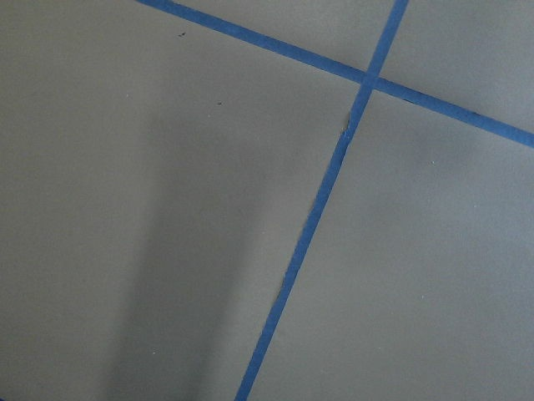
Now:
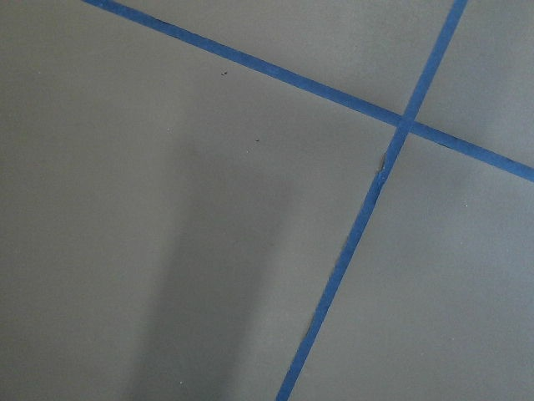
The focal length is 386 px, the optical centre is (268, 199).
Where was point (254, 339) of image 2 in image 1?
[226, 306]
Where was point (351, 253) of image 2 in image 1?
[319, 215]
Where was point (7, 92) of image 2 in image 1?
out of view
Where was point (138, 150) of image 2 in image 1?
[97, 119]
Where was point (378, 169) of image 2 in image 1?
[343, 128]
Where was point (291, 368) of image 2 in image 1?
[263, 333]
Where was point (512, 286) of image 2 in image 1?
[480, 242]
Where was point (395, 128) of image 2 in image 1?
[359, 85]
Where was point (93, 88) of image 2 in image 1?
[48, 55]
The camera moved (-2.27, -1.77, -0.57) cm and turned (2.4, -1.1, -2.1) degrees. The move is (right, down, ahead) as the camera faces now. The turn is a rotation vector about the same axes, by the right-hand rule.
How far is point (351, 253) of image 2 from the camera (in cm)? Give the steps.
In image 1: (319, 215)
Lens distortion: small
With the camera's turn undone = (319, 215) rotated by (-2.4, 1.1, 2.1) degrees = (326, 233)
Shift in x = 326 - 351 = -25 px
Pixels from centre = 326 - 268 = 58 px
Depth = (focal length * move right - pixels from centre * move ahead) / shift = (386 * (-2.27) - 58 * (-0.57)) / (-25) = (-876.22 - (-33.06)) / (-25) = -843.16 / (-25) = 33.7 cm
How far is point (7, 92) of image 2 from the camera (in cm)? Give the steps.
In image 1: out of view, so can't triangulate
Estimated depth: about 36.0 cm
